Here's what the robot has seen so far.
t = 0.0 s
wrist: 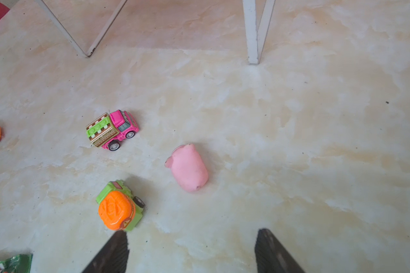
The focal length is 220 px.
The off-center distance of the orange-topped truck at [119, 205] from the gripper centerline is 6.0 centimeters left.
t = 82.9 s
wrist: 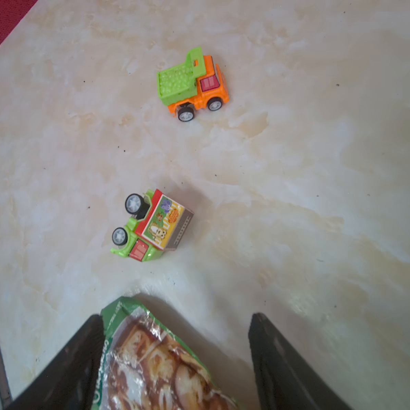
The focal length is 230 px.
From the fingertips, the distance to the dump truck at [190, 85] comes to 13.8 centimeters.
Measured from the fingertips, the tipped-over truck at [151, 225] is 6.2 centimeters away.
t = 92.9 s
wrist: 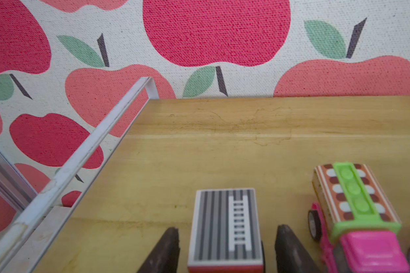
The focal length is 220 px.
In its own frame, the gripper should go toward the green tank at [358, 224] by 5.1 centimeters right and 1.4 centimeters up.
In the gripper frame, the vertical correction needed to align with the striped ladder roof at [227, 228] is 1.3 centimeters up.
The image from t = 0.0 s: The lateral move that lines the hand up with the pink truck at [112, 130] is 8.4 centimeters left.
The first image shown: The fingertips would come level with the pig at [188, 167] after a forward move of 9.6 centimeters.
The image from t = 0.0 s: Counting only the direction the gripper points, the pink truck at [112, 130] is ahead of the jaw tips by 14.9 centimeters.
